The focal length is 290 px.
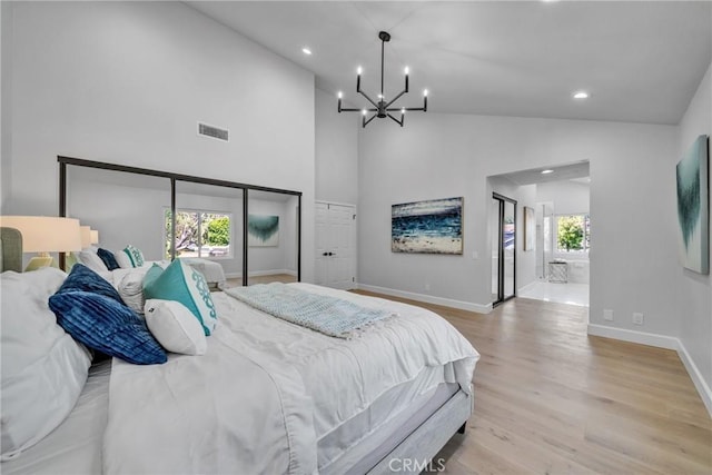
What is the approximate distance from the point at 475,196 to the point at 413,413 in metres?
3.94

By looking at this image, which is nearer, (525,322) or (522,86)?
(522,86)

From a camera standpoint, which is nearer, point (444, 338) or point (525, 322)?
point (444, 338)

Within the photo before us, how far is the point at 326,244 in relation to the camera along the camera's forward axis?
5871 millimetres

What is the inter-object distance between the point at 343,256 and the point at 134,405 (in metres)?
5.40

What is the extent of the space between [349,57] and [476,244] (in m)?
3.37

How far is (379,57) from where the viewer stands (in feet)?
11.8

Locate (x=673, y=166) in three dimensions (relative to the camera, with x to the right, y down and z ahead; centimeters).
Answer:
(344, -77, 310)

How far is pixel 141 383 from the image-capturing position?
3.04 ft

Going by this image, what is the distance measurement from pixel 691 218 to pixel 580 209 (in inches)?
254

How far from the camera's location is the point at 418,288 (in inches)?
214

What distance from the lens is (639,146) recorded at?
130 inches

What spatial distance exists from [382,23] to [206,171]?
8.84 feet

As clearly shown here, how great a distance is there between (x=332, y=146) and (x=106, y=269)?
14.5 feet

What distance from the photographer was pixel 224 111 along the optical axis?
3842mm

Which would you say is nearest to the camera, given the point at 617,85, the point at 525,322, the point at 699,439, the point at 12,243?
the point at 12,243

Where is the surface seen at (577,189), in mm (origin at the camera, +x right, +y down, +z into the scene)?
(6133, -1322, 7902)

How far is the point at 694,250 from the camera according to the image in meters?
2.33

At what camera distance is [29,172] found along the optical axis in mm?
2605

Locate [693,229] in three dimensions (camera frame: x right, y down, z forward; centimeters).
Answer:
(278, -6, 236)

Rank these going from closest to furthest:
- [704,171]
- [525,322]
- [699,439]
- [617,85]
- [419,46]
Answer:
1. [699,439]
2. [704,171]
3. [617,85]
4. [419,46]
5. [525,322]

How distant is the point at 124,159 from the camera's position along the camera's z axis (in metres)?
3.10

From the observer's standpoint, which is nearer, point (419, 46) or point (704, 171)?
point (704, 171)
